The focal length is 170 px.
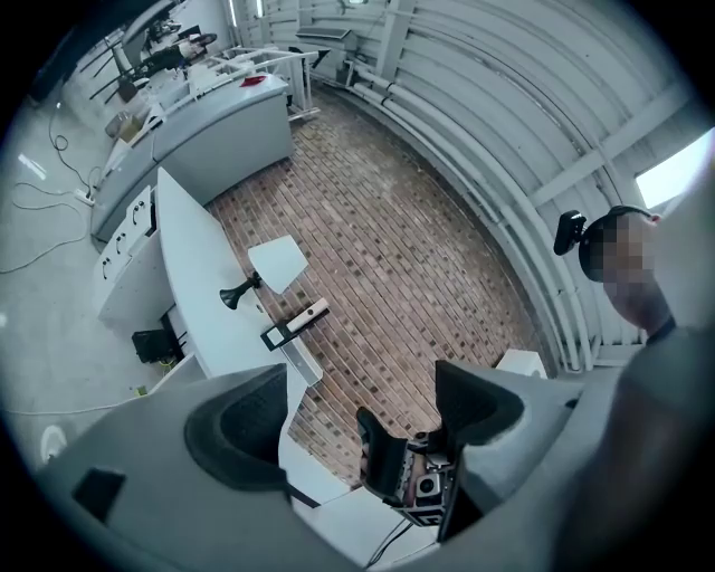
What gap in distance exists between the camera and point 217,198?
99.4 centimetres

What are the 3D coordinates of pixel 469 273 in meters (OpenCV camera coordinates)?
(0.817, -0.073, 1.131)

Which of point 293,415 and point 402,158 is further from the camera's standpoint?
point 402,158

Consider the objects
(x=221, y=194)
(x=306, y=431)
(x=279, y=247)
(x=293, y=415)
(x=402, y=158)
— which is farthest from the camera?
(x=402, y=158)

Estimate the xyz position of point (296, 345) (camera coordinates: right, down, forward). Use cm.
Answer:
(-31.4, 31.2, 78.0)

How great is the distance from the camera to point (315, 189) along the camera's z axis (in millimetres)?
1101

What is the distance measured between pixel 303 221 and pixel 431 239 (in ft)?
2.936

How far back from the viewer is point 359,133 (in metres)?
1.279

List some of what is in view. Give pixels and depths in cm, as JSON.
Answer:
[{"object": "lamp", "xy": [268, 268], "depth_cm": 54.6}]

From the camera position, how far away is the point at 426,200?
120.3 cm

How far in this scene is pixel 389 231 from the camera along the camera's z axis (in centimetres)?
110.3

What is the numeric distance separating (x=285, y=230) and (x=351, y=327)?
0.741 m

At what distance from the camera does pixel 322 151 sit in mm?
1182

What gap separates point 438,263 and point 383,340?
25.30 inches

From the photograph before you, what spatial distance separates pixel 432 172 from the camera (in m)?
1.286

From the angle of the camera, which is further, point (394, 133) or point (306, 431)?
point (394, 133)

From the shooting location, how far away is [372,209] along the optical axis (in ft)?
3.681

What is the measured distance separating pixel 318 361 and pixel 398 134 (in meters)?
2.076
